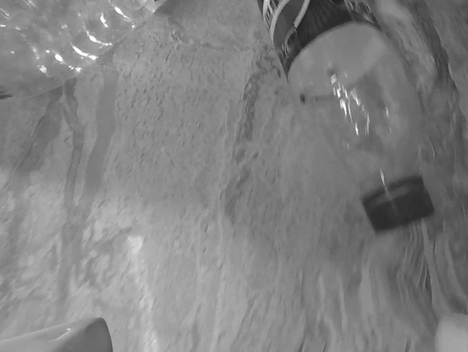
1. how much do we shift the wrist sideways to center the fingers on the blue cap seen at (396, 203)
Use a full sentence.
Laterally, the blue cap seen at (396, 203) lies away from the gripper tips by 0.056m to the right.
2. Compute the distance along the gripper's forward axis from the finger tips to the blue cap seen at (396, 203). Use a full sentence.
Looking down the gripper's axis, the fingertips are behind the blue cap seen at (396, 203) by 0.069m.
